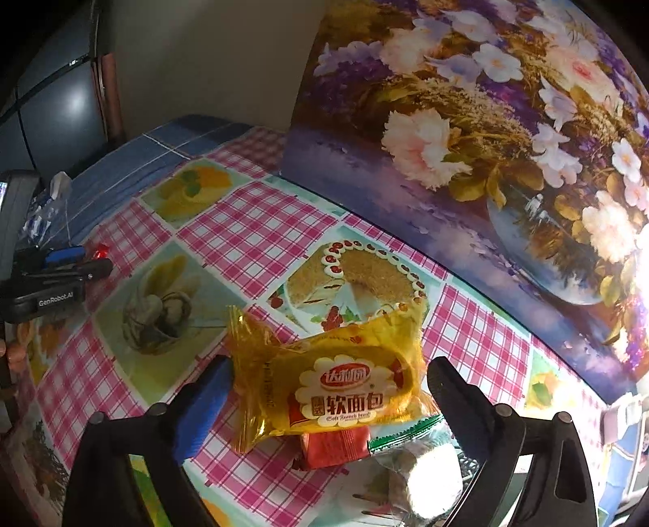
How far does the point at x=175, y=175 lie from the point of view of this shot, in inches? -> 11.2 in
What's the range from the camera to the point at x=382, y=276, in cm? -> 22.1 cm
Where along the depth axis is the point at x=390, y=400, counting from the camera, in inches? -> 3.9 in
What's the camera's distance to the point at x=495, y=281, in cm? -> 21.0 cm
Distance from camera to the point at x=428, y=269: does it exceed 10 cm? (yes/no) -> Yes
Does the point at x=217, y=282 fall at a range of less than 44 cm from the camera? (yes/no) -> Yes
